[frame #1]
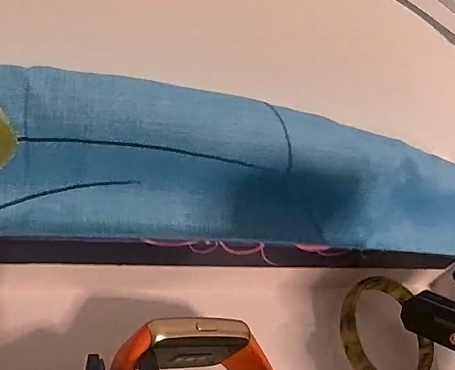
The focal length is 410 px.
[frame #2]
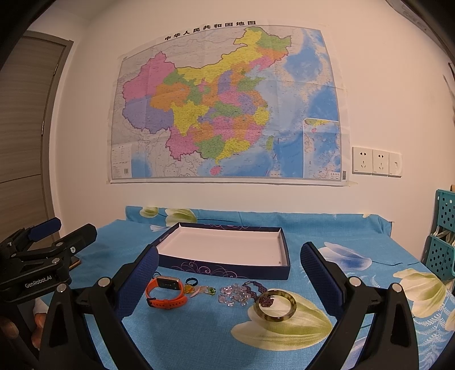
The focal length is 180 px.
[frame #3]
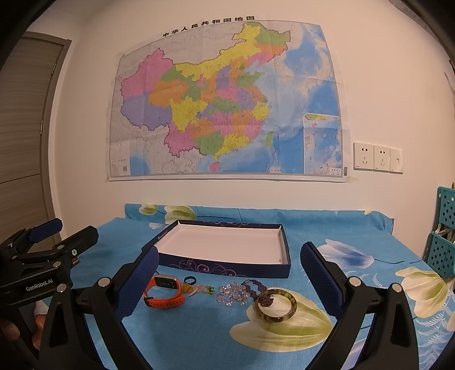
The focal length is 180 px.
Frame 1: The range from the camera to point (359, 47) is 230 mm.
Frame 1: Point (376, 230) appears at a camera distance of 298 mm.
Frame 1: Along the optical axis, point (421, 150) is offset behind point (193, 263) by 152 mm.
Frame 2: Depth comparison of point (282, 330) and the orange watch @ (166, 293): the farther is the orange watch @ (166, 293).
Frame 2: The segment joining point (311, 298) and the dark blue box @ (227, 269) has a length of 156 mm.
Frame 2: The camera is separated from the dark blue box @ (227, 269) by 298 mm.
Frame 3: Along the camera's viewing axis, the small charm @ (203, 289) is 259 mm out.
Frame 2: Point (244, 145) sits 523 mm from the camera.
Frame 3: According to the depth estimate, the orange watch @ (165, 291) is 248 mm from the camera.
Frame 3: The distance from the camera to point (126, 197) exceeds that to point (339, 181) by 177 mm.
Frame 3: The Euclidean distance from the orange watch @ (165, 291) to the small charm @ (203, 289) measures 66 mm.
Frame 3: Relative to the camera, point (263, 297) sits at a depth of 234 mm.
